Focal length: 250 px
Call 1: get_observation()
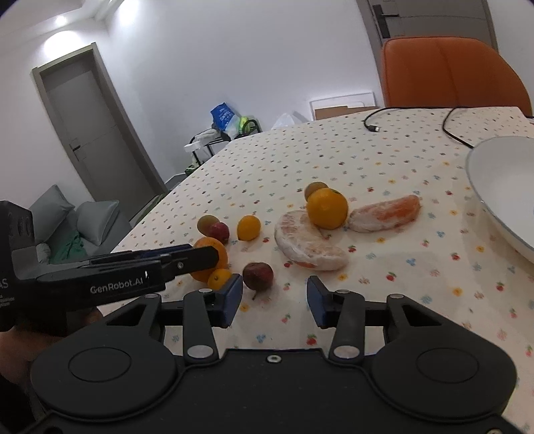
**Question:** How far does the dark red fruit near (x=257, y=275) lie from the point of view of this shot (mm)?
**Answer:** 193

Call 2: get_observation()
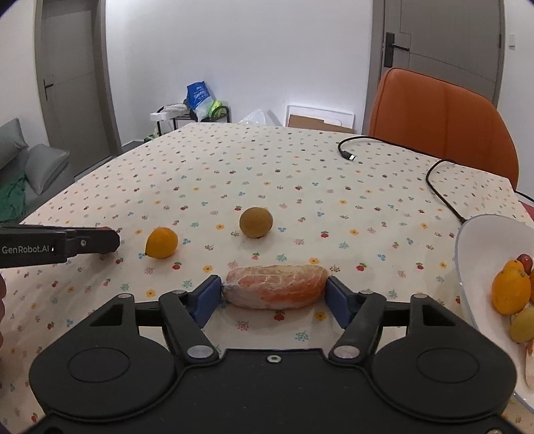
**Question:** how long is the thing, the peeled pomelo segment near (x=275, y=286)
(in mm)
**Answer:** 56

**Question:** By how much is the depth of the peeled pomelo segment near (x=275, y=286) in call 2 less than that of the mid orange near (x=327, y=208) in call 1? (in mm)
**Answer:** 89

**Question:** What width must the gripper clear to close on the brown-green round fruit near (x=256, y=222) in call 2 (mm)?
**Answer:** 28

